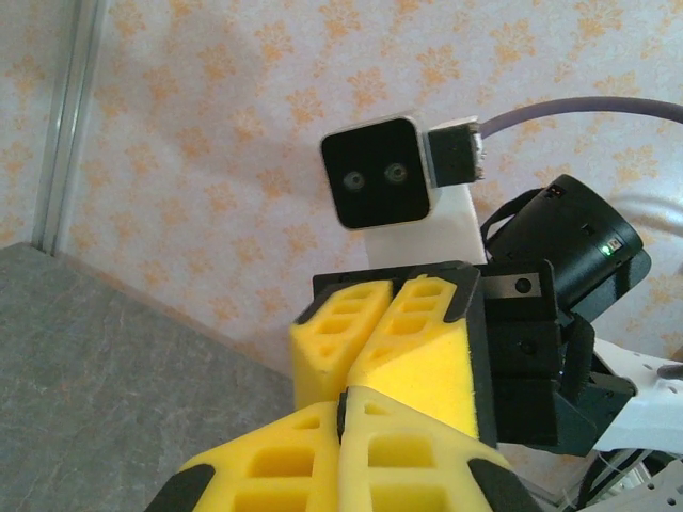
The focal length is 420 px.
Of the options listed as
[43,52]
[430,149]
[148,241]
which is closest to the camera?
[430,149]

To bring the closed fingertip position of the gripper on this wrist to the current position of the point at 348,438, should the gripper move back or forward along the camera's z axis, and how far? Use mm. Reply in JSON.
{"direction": "back", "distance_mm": 24}

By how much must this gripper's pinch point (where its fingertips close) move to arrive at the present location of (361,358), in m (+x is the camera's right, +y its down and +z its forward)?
(0.005, -0.010, 0.010)

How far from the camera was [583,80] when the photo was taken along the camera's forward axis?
516 mm

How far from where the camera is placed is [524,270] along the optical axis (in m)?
0.16

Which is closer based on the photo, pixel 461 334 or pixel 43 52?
pixel 461 334

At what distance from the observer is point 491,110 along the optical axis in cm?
54.9

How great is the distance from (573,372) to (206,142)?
0.58 metres

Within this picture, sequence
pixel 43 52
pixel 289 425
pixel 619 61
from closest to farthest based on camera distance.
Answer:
1. pixel 289 425
2. pixel 619 61
3. pixel 43 52

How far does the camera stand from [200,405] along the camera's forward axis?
586 millimetres

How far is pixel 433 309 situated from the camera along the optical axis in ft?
0.40

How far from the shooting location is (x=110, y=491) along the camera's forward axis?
1.459 feet

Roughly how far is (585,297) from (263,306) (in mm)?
570

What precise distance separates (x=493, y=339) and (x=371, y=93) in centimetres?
48.3

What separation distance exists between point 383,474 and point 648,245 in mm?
663

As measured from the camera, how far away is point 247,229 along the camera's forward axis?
0.68 metres

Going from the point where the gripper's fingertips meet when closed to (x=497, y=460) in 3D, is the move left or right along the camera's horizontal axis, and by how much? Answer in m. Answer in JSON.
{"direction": "right", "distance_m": 0.023}

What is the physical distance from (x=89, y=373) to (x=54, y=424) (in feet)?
0.27

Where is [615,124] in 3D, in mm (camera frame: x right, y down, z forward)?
(351, -167, 523)

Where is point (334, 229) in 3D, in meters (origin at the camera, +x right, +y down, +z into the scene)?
(-0.003, -0.042, 0.651)

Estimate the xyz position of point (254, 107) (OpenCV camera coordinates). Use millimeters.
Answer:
(-119, -218, 609)

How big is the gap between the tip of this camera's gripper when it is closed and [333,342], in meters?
0.03

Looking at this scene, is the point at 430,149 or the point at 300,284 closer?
the point at 430,149

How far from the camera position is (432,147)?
16.3 centimetres

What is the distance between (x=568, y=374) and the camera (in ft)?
0.78

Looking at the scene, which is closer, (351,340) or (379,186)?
(351,340)

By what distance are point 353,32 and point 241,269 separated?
0.40 meters
